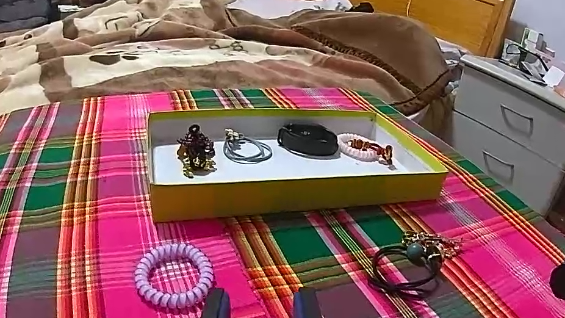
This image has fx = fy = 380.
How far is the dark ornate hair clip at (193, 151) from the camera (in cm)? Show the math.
Real span ~ 3.9 cm
Endpoints: (178, 157), (214, 144)
Span in pixels = sqrt((214 - 178)**2 + (157 - 144)**2) = 38 px
Depth = focal length * real span / span in pixels = 380 * 3.9 / 38 = 39.0 cm
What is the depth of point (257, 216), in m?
0.30
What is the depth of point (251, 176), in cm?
35.1
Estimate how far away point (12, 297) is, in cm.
19.7
